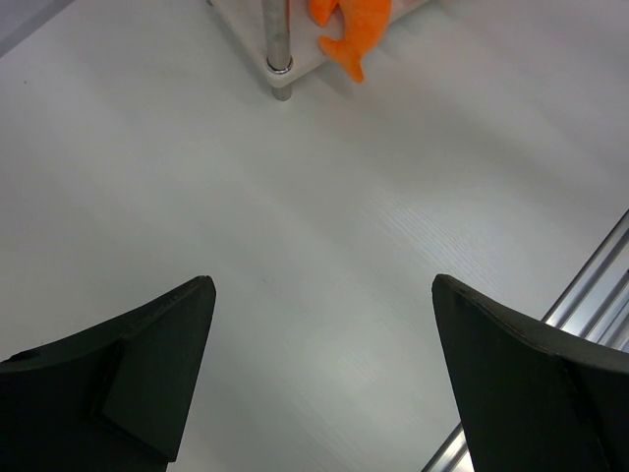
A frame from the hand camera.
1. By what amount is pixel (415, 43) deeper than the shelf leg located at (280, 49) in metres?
0.12m
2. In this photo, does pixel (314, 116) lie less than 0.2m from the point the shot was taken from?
No
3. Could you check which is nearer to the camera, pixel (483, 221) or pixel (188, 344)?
Pixel (188, 344)
